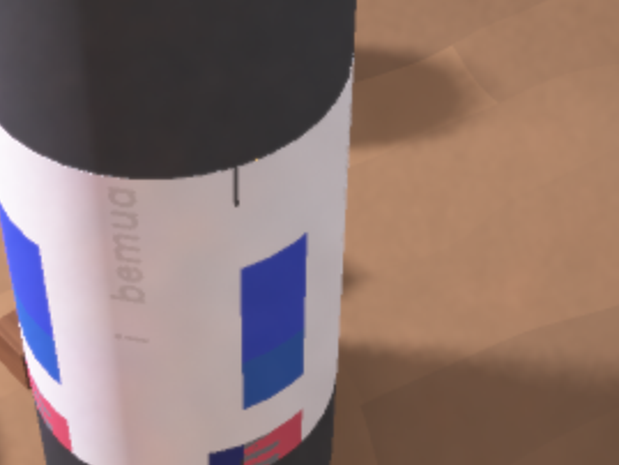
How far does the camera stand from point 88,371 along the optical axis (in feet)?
1.150

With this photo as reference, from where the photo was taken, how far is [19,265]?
343mm

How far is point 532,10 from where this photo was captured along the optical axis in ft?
1.924

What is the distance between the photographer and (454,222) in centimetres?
50.4
